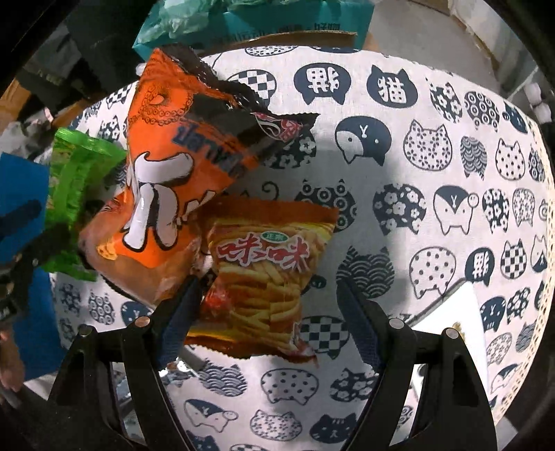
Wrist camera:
the large orange bag at pixel [166, 194] range from camera: 0.070 m
the cat-print cloth at pixel [433, 173] vs the small red-orange stick-snack bag at pixel [263, 277] closest: the small red-orange stick-snack bag
nearer to lens (point [390, 275] / point [176, 347]): point [176, 347]
estimated depth of point [271, 385]: 0.125 m
farther from lens, point [295, 135] or point [317, 98]: point [317, 98]
camera-to-point [177, 77] distance: 0.076 m
point [188, 372] distance from viewpoint: 0.133 m
